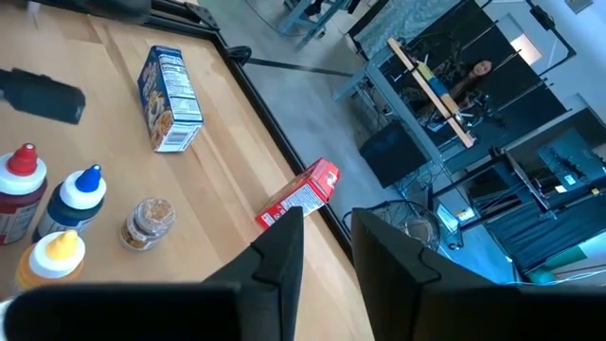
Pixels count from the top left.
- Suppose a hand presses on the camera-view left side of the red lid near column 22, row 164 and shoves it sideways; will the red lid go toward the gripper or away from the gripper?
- toward the gripper
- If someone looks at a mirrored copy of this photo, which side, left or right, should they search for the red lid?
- right
